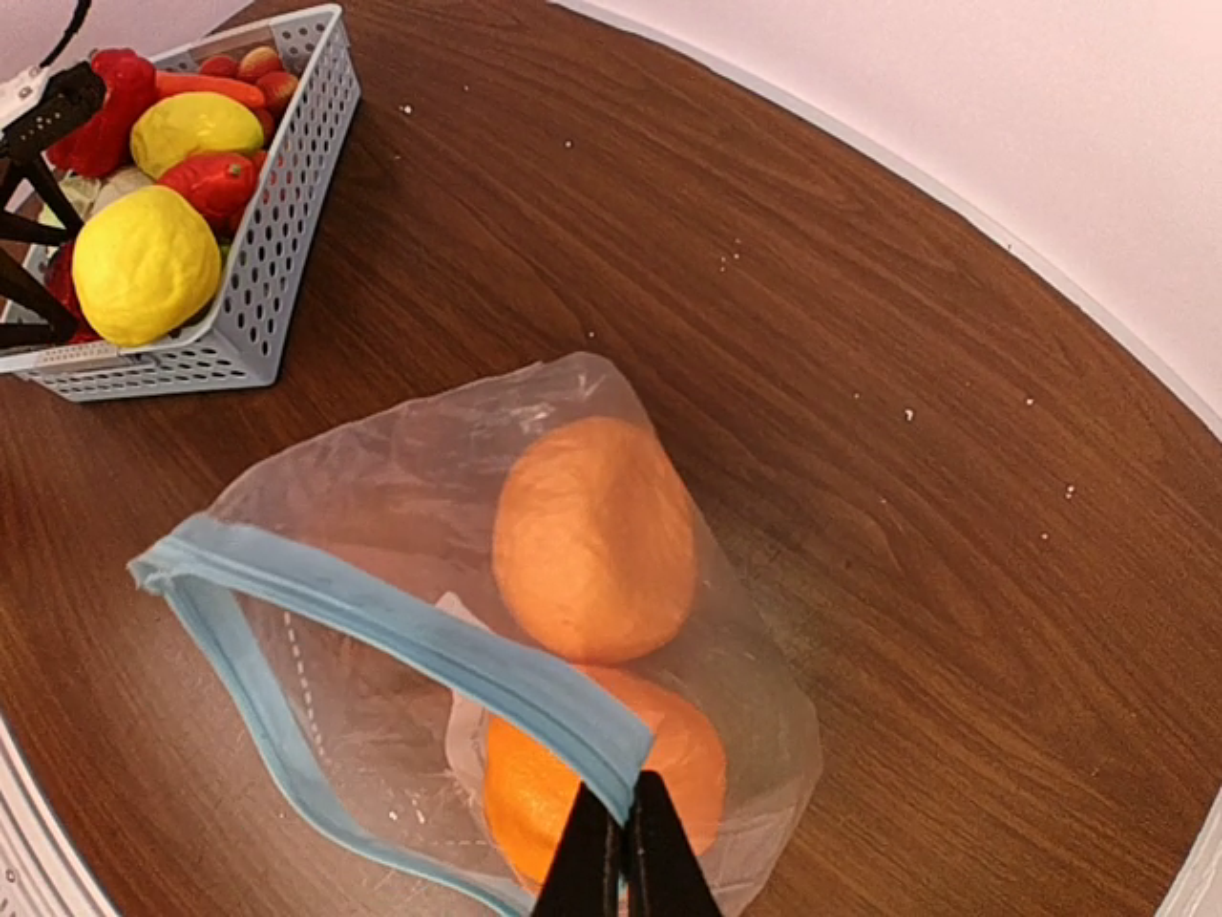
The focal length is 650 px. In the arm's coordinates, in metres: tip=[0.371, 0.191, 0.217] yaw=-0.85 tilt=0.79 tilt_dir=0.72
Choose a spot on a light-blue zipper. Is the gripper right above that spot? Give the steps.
Light-blue zipper: at (537, 686)
Where the gripper would land: (634, 736)
Offset right in the picture ≈ -0.013 m
Offset up in the picture ≈ 0.019 m
Picture right, in the arm's axes = (cos(yaw), sin(yaw)) = (cos(-0.85), sin(-0.85)) = (0.660, -0.751)
Picture up, in the arm's axes = (-sin(yaw), cos(yaw)) = (0.751, 0.660)
Move = offset right × picture right + offset up × picture up = -0.013 × (0.660, -0.751) + 0.019 × (0.751, 0.660) = (0.006, 0.022) m
Target = tip + move = (0.371, 0.191) + (0.006, 0.022) = (0.377, 0.213) m
Distance to move = √(0.006² + 0.022²) = 0.023 m
Lined up (within 0.02 m)? 0.023 ≥ 0.02, so no
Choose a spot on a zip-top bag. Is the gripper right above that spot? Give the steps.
Zip-top bag: at (569, 610)
Where the gripper would land: (634, 736)
Offset right in the picture ≈ -0.019 m
Offset up in the picture ≈ 0.046 m
Picture right, in the arm's axes = (cos(yaw), sin(yaw)) = (cos(-0.85), sin(-0.85)) = (0.660, -0.751)
Picture up, in the arm's axes = (-sin(yaw), cos(yaw)) = (0.751, 0.660)
Move = offset right × picture right + offset up × picture up = -0.019 × (0.660, -0.751) + 0.046 × (0.751, 0.660) = (0.022, 0.045) m
Target = tip + move = (0.371, 0.191) + (0.022, 0.045) = (0.393, 0.236) m
Distance to move = √(0.022² + 0.045²) = 0.050 m
Lined up (within 0.02 m)? 0.050 ≥ 0.02, so no
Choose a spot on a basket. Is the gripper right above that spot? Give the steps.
Basket: at (231, 348)
Where the gripper would land: (634, 736)
Offset right in the picture ≈ -0.207 m
Offset up in the picture ≈ 0.181 m
Picture right, in the arm's axes = (cos(yaw), sin(yaw)) = (cos(-0.85), sin(-0.85)) = (0.660, -0.751)
Picture up, in the arm's axes = (-sin(yaw), cos(yaw)) = (0.751, 0.660)
Move = offset right × picture right + offset up × picture up = -0.207 × (0.660, -0.751) + 0.181 × (0.751, 0.660) = (-0.001, 0.275) m
Target = tip + move = (0.371, 0.191) + (-0.001, 0.275) = (0.370, 0.466) m
Distance to move = √((-0.001)² + 0.275²) = 0.275 m
Lined up (within 0.02 m)? 0.275 ≥ 0.02, so no
